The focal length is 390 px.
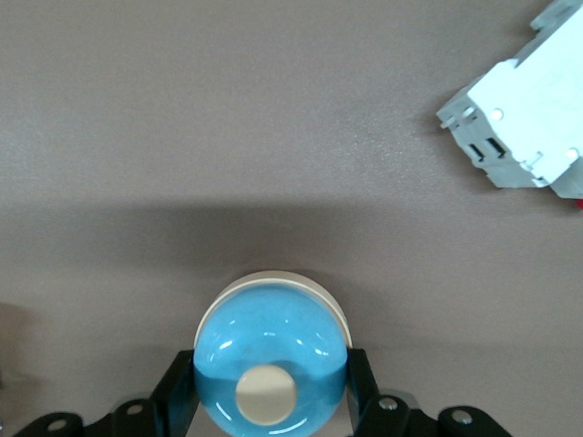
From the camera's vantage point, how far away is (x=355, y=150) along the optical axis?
16.6 cm

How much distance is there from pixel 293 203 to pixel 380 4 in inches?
3.53

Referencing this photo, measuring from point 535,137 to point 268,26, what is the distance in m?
0.111

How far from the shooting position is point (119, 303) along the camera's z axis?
0.177m

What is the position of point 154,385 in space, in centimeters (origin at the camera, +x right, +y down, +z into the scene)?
(-6.4, 7.7, 17.8)

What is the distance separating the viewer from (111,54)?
0.168m

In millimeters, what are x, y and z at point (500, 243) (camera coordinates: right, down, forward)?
(90, 11, 165)

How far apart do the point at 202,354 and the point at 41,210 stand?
0.345 ft

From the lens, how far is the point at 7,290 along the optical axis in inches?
7.05

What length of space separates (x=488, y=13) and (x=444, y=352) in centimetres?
14.4

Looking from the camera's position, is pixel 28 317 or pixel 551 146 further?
pixel 28 317

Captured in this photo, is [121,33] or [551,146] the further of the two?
[121,33]

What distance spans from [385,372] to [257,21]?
162mm

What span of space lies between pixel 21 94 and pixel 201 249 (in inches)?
4.10

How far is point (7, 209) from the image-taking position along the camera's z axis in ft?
0.578

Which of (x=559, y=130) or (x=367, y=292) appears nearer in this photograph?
(x=559, y=130)

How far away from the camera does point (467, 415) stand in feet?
0.332

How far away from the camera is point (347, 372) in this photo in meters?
0.143

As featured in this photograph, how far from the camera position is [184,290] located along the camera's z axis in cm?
17.4

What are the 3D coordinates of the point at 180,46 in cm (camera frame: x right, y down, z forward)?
(-4.7, -7.3, 16.6)

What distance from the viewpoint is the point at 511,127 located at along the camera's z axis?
0.128 meters
